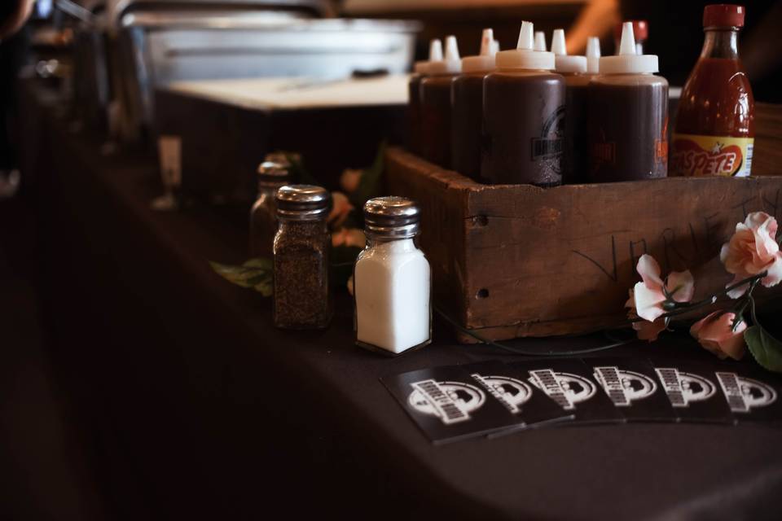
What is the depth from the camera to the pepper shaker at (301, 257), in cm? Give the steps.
Edge pixels: (300, 184), (301, 329)
Physical size across the view ~ 15.8 cm
Apparent size = sqrt((301 - 300)**2 + (329 - 184)**2) = 145 px
Focal length ~ 780 px
Depth = focal length * physical size / apparent size = 780 * 15.8 / 145 = 85.0 cm
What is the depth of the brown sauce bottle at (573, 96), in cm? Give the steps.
Edge pixels: (561, 29), (575, 183)
Physical size across the view ~ 17.3 cm
Apparent size = sqrt((575 - 561)**2 + (183 - 29)**2) = 155 px
Depth = focal length * physical size / apparent size = 780 * 17.3 / 155 = 87.1 cm
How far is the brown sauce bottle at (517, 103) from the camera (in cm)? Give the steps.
Edge pixels: (527, 21), (521, 184)
Physical size across the view ~ 16.6 cm
Apparent size = sqrt((527 - 521)**2 + (184 - 21)**2) = 163 px
Depth = focal length * physical size / apparent size = 780 * 16.6 / 163 = 79.4 cm
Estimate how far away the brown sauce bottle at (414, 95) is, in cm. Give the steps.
Edge pixels: (435, 38), (408, 145)
Physical size across the view ~ 15.7 cm
Apparent size = sqrt((435 - 408)**2 + (145 - 38)**2) = 110 px
Depth = focal length * physical size / apparent size = 780 * 15.7 / 110 = 111.3 cm
